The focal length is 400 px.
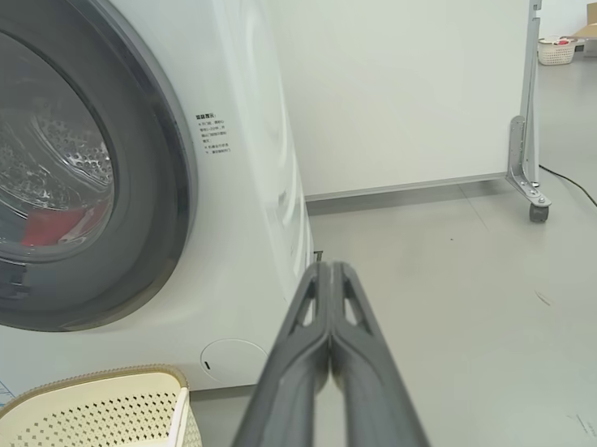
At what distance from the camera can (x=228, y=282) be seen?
0.513 metres

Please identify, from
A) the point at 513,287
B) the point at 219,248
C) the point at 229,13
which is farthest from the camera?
the point at 513,287

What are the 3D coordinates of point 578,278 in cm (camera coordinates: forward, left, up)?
(72.2, -52.0, -10.1)

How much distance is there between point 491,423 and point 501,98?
726 mm

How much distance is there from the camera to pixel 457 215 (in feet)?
3.264

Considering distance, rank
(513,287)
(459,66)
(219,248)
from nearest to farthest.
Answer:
(219,248), (513,287), (459,66)

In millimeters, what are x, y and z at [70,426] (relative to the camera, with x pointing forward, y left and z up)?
(554, 317, -283)

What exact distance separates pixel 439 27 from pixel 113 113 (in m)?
0.733

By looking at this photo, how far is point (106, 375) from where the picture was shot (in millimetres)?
538

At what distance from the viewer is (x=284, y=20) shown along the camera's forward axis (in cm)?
86.5

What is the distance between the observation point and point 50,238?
0.523 metres

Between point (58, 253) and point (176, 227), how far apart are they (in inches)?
7.06

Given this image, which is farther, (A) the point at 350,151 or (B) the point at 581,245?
(A) the point at 350,151

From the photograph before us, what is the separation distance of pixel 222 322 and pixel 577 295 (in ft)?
2.005

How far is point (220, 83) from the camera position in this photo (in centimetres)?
39.9

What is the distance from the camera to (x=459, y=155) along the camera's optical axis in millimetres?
1000

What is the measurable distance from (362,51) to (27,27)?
2.224ft

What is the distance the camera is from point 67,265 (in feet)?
1.589

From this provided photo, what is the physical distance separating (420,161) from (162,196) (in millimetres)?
753

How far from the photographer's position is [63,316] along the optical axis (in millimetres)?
491

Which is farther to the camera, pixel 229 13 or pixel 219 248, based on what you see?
pixel 219 248

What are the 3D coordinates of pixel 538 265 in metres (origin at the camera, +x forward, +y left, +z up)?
(0.777, -0.474, -0.082)

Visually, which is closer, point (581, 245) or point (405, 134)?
point (581, 245)
